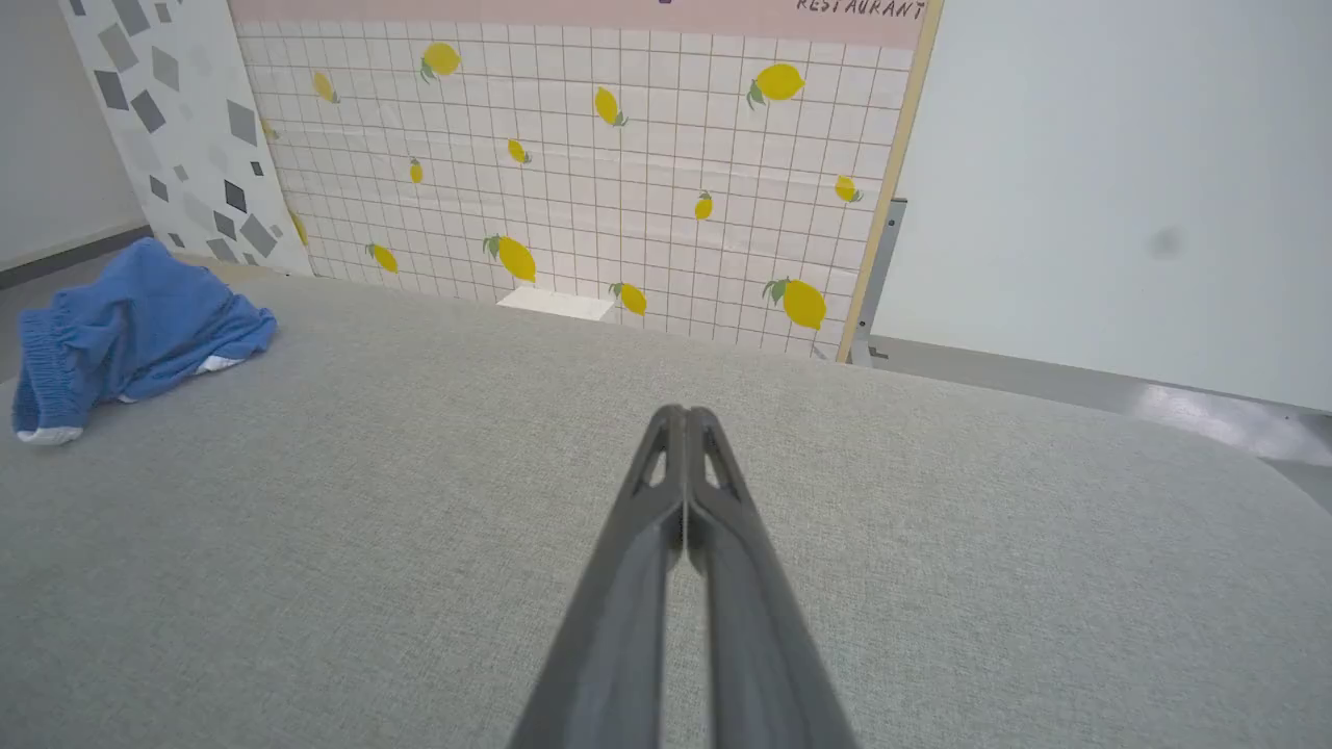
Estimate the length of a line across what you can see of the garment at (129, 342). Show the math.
Real span ~ 8.8 cm
Edge pixels: (100, 278), (154, 395)
Span in pixels = sqrt((154 - 100)**2 + (395 - 278)**2) = 129 px
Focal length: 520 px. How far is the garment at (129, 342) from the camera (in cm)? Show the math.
Distance = focal length * real span / span in pixels = 520 * 8.8 / 129 = 35.5 cm
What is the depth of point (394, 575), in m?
0.255
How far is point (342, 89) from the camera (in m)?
0.954
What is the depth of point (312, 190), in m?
1.094
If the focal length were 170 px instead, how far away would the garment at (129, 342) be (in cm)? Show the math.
Distance = focal length * real span / span in pixels = 170 * 8.8 / 129 = 11.6 cm
